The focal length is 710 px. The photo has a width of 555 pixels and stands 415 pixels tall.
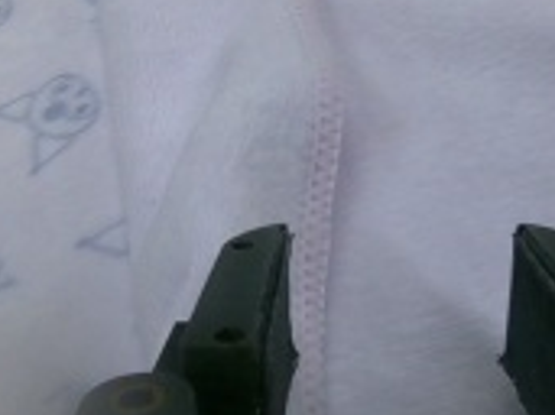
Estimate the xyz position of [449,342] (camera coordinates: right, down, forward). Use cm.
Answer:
(2.7, 2.1, 10.8)

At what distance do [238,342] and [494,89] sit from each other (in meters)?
0.097

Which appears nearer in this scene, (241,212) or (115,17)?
(241,212)

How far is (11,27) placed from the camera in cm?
19.0

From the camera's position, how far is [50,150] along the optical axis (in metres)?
0.168

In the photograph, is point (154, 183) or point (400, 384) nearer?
point (400, 384)

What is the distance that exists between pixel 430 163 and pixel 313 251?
0.115 ft

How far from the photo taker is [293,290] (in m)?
0.119

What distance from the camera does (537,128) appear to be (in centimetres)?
13.8

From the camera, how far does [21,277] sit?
144 mm

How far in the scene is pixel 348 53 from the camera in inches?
6.41

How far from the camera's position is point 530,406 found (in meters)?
0.089

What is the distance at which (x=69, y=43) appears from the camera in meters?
0.183

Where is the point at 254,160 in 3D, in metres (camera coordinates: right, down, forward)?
(-0.004, -0.009, 0.135)

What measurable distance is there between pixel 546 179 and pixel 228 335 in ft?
0.269

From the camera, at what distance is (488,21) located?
0.511ft

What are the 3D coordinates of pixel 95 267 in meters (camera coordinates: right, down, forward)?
(-0.035, 0.012, 0.142)

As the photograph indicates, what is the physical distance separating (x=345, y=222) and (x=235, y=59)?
5.3cm

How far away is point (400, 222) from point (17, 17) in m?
0.120
